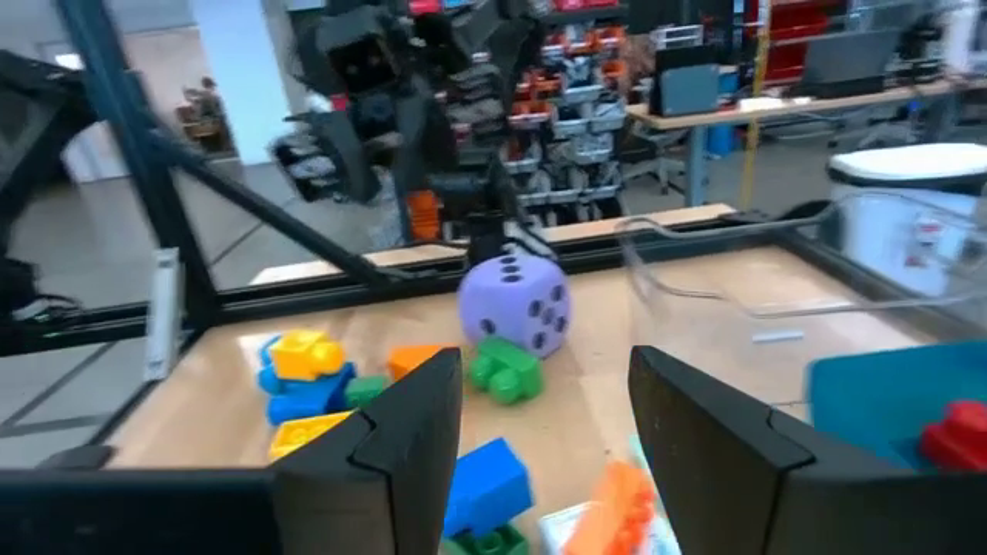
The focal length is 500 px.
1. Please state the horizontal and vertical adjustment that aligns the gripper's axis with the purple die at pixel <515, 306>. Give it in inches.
0.2in right, 4.6in down.
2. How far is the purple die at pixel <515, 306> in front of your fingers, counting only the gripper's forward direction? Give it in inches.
Approx. 11.9in.
